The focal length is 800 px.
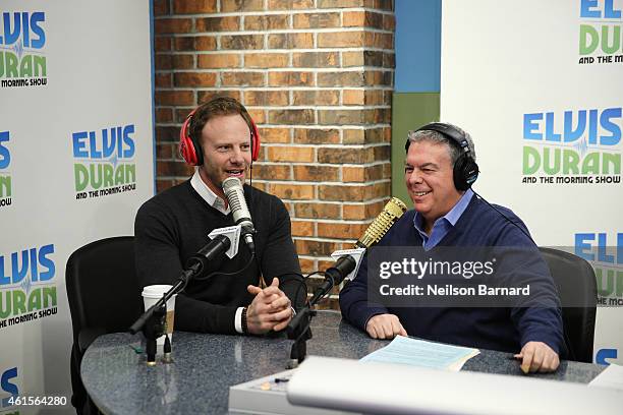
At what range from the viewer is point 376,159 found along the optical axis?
3527mm

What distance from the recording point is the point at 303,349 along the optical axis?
1.96 m

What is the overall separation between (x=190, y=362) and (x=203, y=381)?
16 cm

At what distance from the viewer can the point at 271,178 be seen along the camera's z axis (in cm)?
362

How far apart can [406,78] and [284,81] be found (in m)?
0.56

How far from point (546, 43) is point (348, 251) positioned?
1.47 meters

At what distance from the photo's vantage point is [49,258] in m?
3.12

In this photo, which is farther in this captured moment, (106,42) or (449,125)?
(106,42)

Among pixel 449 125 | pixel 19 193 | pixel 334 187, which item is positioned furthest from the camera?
pixel 334 187

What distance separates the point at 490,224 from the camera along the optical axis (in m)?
2.35

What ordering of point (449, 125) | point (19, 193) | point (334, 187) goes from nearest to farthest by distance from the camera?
point (449, 125) → point (19, 193) → point (334, 187)

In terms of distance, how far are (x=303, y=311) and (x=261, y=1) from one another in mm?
2009

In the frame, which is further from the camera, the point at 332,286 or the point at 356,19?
the point at 356,19

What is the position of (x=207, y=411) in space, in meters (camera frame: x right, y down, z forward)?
(-0.22, 0.42, 1.65)

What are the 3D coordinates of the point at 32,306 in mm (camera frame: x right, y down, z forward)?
(-1066, 379, 3047)

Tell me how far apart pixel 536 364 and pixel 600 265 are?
138 cm

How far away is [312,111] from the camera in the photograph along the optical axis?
3494 mm

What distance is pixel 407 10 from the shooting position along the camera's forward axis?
3578mm

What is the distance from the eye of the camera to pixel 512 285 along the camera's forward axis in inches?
87.0

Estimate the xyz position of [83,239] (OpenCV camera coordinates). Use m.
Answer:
(-0.94, 0.13, 3.30)

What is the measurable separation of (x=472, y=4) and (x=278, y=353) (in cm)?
174

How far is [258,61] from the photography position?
3.59 m
